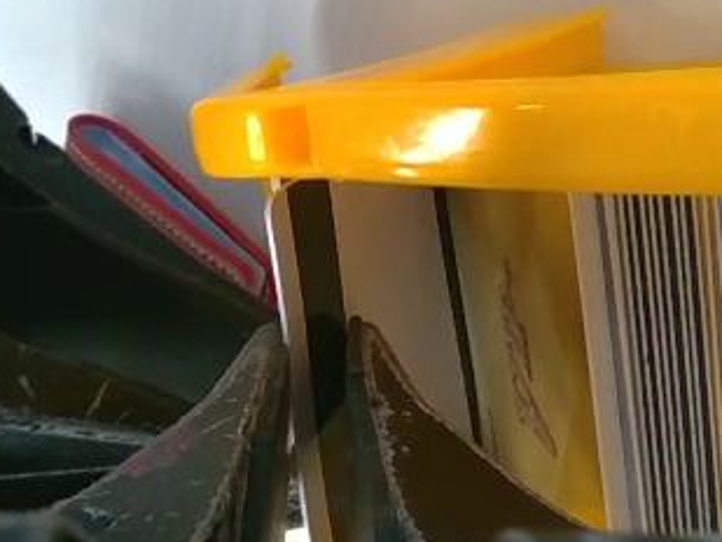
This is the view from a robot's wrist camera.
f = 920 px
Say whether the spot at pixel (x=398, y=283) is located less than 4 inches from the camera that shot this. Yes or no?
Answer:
no
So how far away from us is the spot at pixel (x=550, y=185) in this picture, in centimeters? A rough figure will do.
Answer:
Close to 9 centimeters.
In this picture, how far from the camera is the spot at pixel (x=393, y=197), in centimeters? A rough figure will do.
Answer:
The depth is 15 centimeters.
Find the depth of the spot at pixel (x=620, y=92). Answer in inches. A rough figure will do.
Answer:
The camera is 3 inches from the spot at pixel (x=620, y=92).
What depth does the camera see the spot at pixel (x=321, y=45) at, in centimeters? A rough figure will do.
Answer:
It's roughly 20 centimeters from the lens.
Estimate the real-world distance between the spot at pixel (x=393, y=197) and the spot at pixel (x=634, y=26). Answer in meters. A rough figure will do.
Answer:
I get 0.05 meters.
